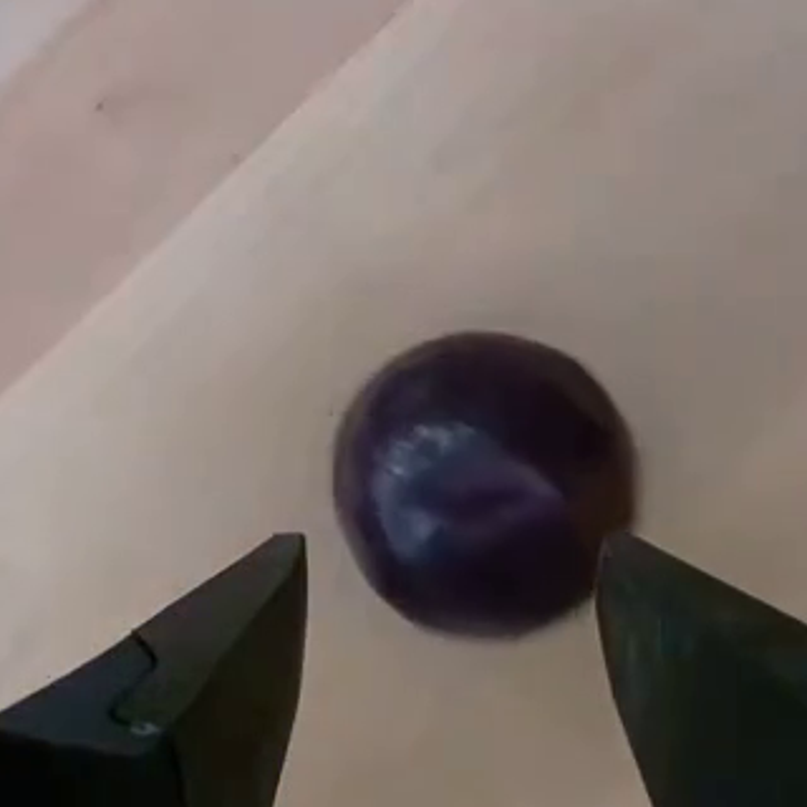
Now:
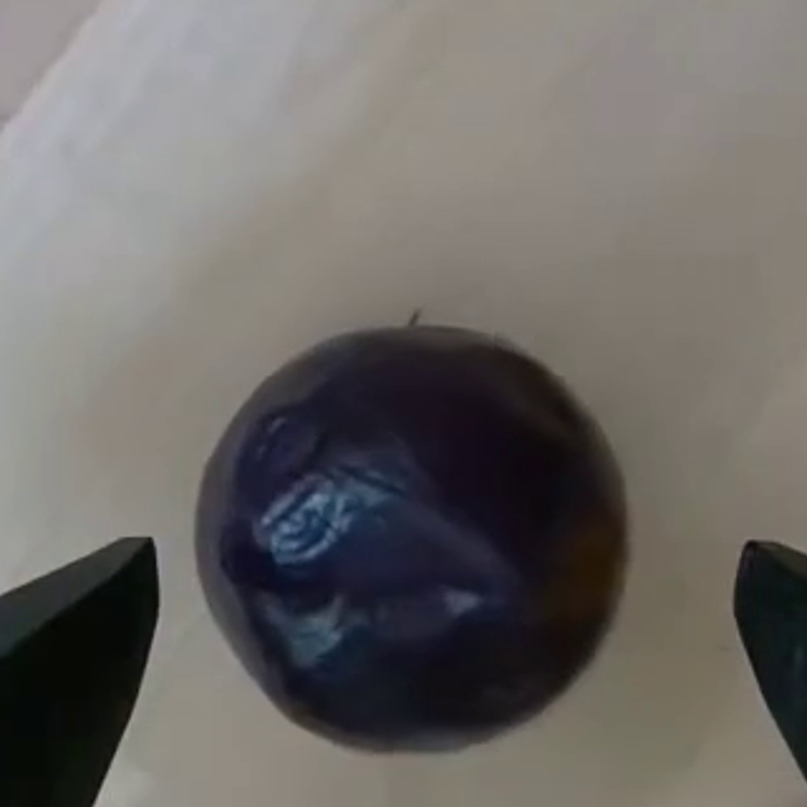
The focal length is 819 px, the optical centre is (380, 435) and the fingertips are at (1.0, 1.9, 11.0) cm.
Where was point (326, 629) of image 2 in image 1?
[420, 525]
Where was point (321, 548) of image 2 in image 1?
[423, 469]
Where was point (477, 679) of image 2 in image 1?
[517, 576]
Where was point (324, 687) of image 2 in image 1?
[412, 569]
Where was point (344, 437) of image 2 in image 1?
[449, 399]
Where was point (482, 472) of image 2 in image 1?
[541, 431]
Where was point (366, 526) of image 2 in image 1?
[457, 458]
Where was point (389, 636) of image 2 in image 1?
[464, 534]
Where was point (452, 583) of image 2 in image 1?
[512, 502]
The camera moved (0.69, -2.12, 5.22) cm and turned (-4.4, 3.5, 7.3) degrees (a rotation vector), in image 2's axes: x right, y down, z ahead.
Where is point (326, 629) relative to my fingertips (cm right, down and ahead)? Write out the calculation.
In image 1: (420, 525)
Lens distortion: small
With the camera's turn undone = (420, 525) rotated by (4.4, -3.5, -7.3) degrees = (377, 459)
Parallax in y = 459 - 629 = -170 px
Pixels from centre = 459 - 435 = 24 px
Depth = (focal length * move down - pixels from centre * move ahead) / parallax = (819 * (-2.12) - 24 * 5.22) / (-170) = (-1736.28 - 125.28) / (-170) = -1861.56 / (-170) = 11.0 cm
Right of the camera = (x - centre x) * depth / focal length = (326 - 380) * 11.0 / 819 = -0.7 cm
Down from the camera = (y - centre y) * depth / focal length = (629 - 435) * 11.0 / 819 = 2.6 cm
Offset = (right, down, depth) - fingertips = (-0.7, 2.6, 11.0) - (1.0, 1.9, 11.0) = (-1.7, 0.7, 0.0) cm
Is that point where the fingertips would close? yes
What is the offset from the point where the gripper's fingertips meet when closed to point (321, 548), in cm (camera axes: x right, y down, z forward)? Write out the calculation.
In image 1: (423, 469)
Lens distortion: small
With the camera's turn undone = (423, 469) rotated by (4.4, -3.5, -7.3) degrees = (373, 404)
Parallax in y = 404 - 548 = -144 px
Pixels from centre = 404 - 435 = -31 px
Depth = (focal length * move down - pixels from centre * move ahead) / parallax = (819 * (-2.12) - (-31) * 5.22) / (-144) = (-1736.28 - (-161.82)) / (-144) = -1574.46 / (-144) = 10.9 cm
Right of the camera = (x - centre x) * depth / focal length = (321 - 380) * 10.9 / 819 = -0.8 cm
Down from the camera = (y - centre y) * depth / focal length = (548 - 435) * 10.9 / 819 = 1.5 cm
Offset = (right, down, depth) - fingertips = (-0.8, 1.5, 10.9) - (1.0, 1.9, 11.0) = (-1.8, -0.4, -0.1) cm
Is that point where the fingertips would close? yes
